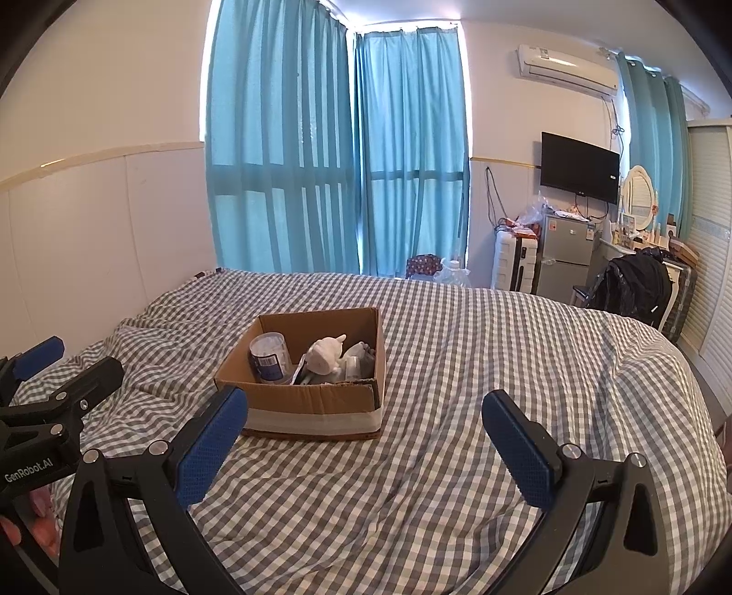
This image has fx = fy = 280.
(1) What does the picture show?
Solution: A bedroom with a checkered bedspread, an open cardboard box of items on the bed, teal curtains behind, and gripper jaws in the foreground.
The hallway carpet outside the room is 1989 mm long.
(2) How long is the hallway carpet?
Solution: 1989 mm
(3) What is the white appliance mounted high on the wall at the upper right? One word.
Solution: Conditioner
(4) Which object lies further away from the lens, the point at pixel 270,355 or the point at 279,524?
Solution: The point at pixel 270,355
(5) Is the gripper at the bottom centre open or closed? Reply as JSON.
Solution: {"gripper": "open"}
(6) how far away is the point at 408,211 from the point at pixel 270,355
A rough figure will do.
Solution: About 2146 millimetres
